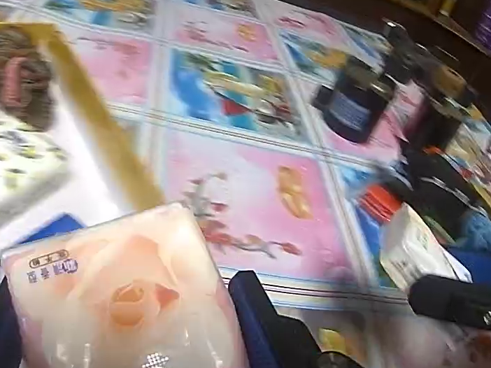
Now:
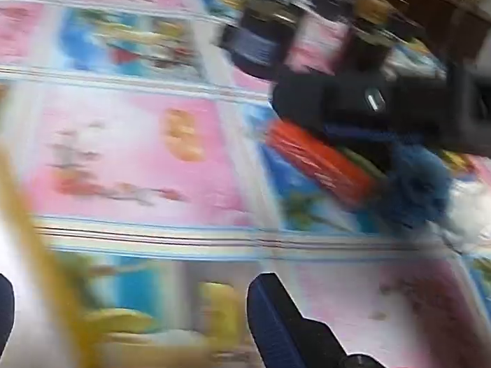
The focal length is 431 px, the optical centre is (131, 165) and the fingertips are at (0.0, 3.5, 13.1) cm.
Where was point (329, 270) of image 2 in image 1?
[413, 324]
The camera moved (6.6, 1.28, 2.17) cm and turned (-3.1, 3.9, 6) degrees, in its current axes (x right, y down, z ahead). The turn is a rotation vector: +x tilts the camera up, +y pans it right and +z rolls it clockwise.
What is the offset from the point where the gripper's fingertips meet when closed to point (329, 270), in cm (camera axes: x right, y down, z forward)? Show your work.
Match in image 1: (413, 324)
Lens distortion: too large to triangulate
Depth by eye ≈ 22.3 cm
Right of the camera ≈ 11.3 cm
Down from the camera ≈ 6.0 cm
From the fingertips = (right, down, depth) − fingertips = (11.3, 6.0, 22.3) − (0.0, 3.5, 13.1) = (11.3, 2.5, 9.2) cm
Would the fingertips close on that exact spot? no
